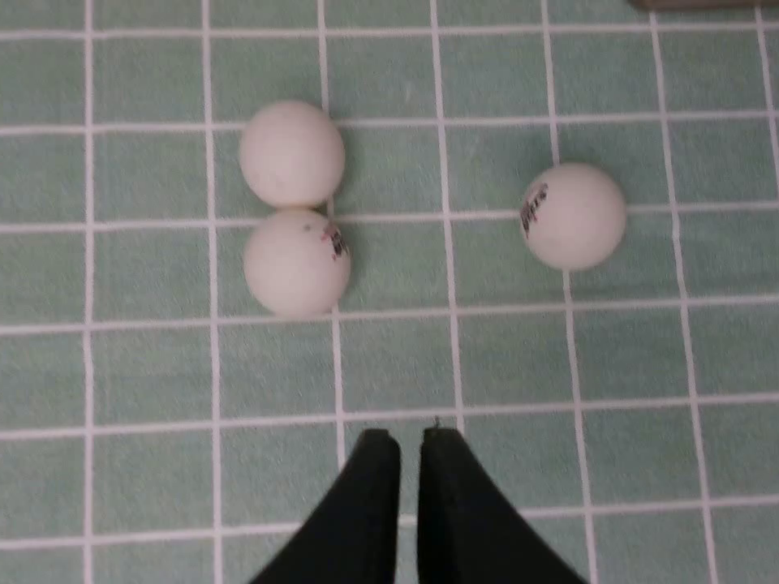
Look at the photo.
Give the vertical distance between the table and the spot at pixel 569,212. 3.6 centimetres
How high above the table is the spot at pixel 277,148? 3.3 centimetres
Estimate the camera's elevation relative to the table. 29.1 centimetres
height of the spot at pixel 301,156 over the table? 3.2 centimetres
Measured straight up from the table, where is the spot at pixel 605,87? 0.0 centimetres
